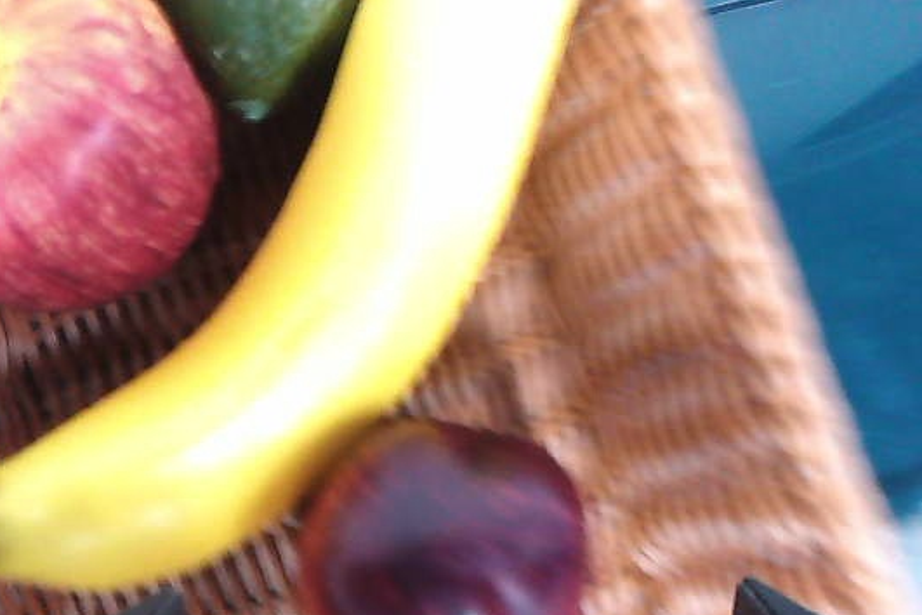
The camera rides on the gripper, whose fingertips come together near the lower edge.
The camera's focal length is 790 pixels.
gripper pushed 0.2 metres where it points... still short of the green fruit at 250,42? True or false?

False.

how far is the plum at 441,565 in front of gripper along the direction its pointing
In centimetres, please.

The plum at 441,565: 1.5 centimetres.

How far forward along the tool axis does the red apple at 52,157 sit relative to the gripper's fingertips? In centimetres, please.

I'd say 3.3 centimetres.

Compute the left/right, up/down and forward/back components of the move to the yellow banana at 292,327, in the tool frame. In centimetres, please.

Move the gripper 3.5 centimetres to the left, 3.3 centimetres up and 4.7 centimetres forward.

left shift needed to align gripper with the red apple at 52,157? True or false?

True.

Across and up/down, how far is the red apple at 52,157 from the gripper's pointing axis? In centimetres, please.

To center the red apple at 52,157 on the tool axis, the gripper moves 6.9 centimetres to the left and 6.5 centimetres up.

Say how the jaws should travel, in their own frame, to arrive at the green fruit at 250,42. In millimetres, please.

Using the gripper's own axes, the move from the fingertips to the green fruit at 250,42 is 44 millimetres to the left, 86 millimetres up and 73 millimetres forward.

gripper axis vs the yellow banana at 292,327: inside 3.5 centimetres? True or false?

False.

